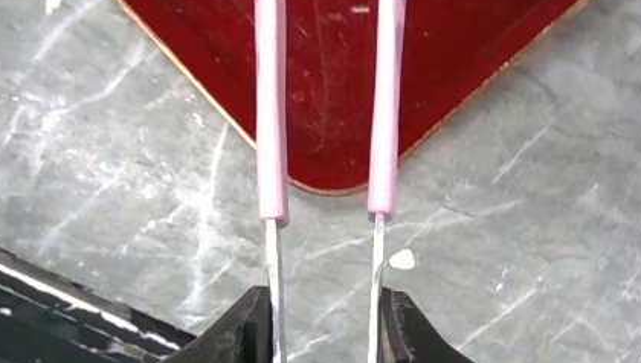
**Question:** If you stretched a string from point column 628, row 86 straight to point column 550, row 154, how long would it be? Tell me briefly.
**Answer:** Roughly 1.6 inches in a straight line.

**Question:** Work out how far point column 550, row 154 is from the camera's viewpoint. Answer in a sentence.
**Answer:** It's roughly 10.5 inches from the lens.

**Question:** What is the Euclidean distance between point column 579, row 75 and point column 571, row 200? Tell me briefly.
**Answer:** Close to 2.0 inches.

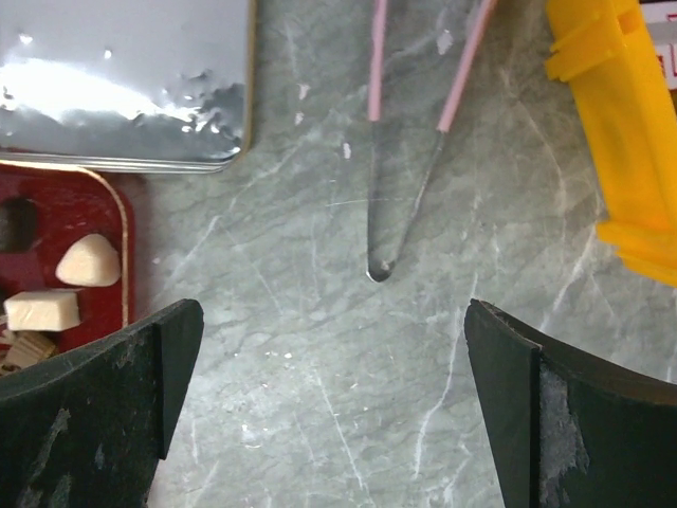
**Question:** If you stretched a string from point column 559, row 141 straight to point column 156, row 210, how long would it be? Tell me briefly.
**Answer:** Roughly 9.0 inches in a straight line.

**Question:** Work out how far point column 470, row 460 is from the camera's viewpoint. Answer in a sentence.
**Answer:** It's roughly 10.9 inches from the lens.

**Question:** What is the Euclidean distance between point column 470, row 460 and point column 500, row 114? Tell me briefly.
**Answer:** Close to 8.0 inches.

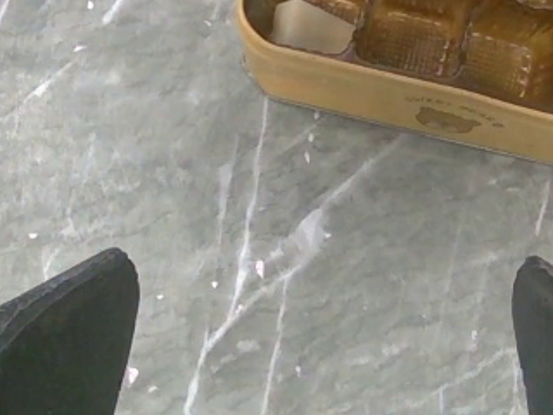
**Question:** If you stretched a string from point column 90, row 367 straight to point column 415, row 284, how long would it be? Tell me briefly.
**Answer:** Roughly 8.4 inches in a straight line.

**Question:** Work out how far point column 128, row 315 is from the camera's viewpoint. Answer in a sentence.
**Answer:** It's roughly 5.8 inches from the lens.

**Question:** What is the Euclidean distance between point column 301, row 33 and point column 419, row 52? Tell me briefly.
**Answer:** Close to 2.2 inches.

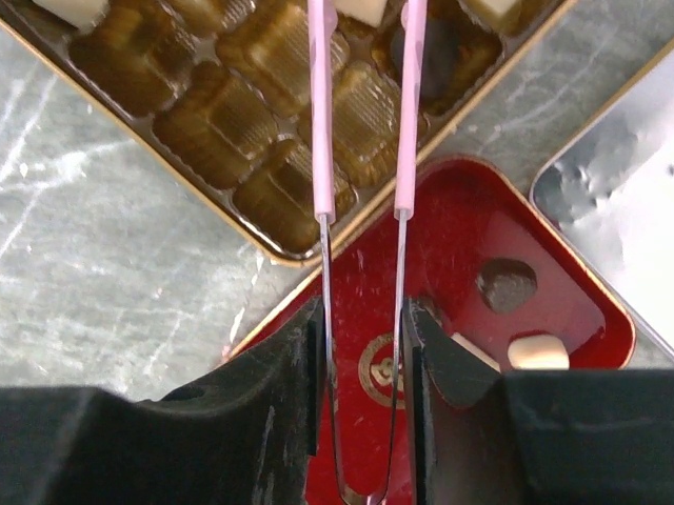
**Question:** If you stretched a string from point column 611, row 87 straight to point column 542, row 465, how long would it be? Tell me briefly.
**Answer:** Roughly 10.0 inches in a straight line.

**Question:** Work out how far point column 305, row 109 is from the camera's viewpoint. Answer in a sentence.
**Answer:** It's roughly 9.0 inches from the lens.

**Question:** What is the Euclidean distance between point column 248, row 190 and point column 181, row 383? Tell me briefly.
**Answer:** Close to 5.9 inches.

